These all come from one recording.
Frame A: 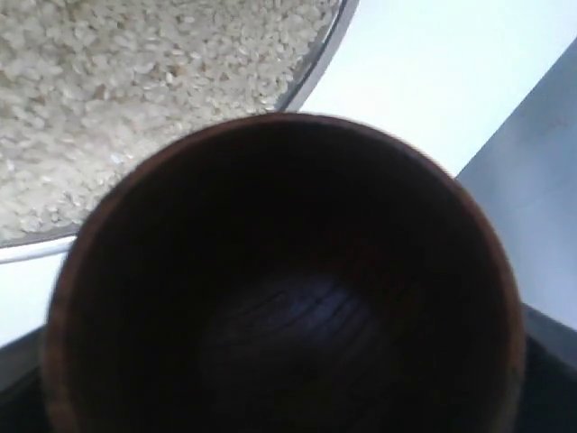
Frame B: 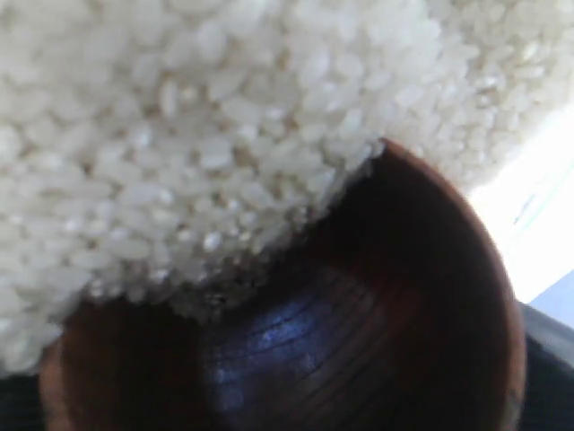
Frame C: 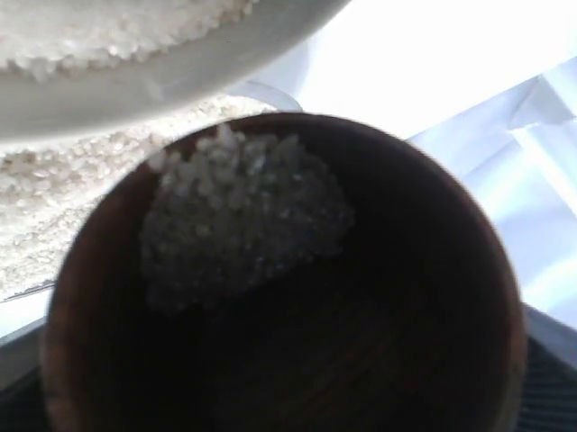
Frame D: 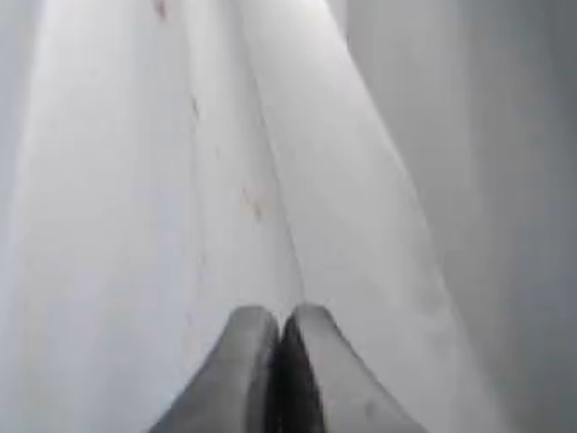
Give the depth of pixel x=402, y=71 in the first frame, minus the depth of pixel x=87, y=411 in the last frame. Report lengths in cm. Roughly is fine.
-66 cm
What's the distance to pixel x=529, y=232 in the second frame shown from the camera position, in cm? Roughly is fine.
21 cm
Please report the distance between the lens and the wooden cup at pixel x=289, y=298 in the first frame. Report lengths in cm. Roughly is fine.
12 cm
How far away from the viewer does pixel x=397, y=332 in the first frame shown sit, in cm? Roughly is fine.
11 cm
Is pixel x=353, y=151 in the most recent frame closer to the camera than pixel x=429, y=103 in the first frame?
no
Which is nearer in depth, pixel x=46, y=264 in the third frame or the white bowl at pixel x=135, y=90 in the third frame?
the white bowl at pixel x=135, y=90 in the third frame
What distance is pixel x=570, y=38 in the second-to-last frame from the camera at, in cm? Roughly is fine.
44 cm
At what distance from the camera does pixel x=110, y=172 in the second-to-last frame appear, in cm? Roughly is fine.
16 cm
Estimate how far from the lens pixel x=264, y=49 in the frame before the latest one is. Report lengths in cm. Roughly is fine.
12 cm
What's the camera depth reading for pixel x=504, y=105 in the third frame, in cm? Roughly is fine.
72 cm
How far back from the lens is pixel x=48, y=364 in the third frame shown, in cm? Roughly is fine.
7 cm
